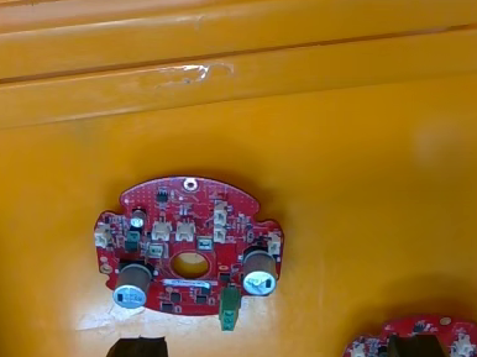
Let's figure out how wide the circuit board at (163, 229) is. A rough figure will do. ~9 cm.
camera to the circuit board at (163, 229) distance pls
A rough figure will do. ~23 cm.
